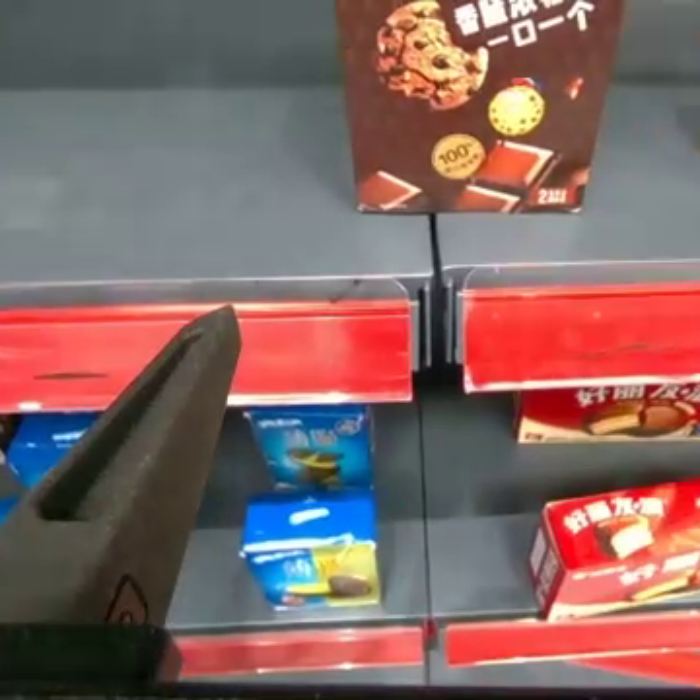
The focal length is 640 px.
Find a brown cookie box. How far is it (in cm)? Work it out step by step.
Pixel: (409, 109)
Endpoints: (349, 105), (603, 105)
Size in pixels = 603 - 349 = 254 px
Physical size: about 8.4 cm
Depth = focal length * physical size / size in pixels = 640 * 8.4 / 254 = 21.2 cm
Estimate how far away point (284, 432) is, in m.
0.515
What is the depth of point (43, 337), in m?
0.222
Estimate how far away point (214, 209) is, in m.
0.251
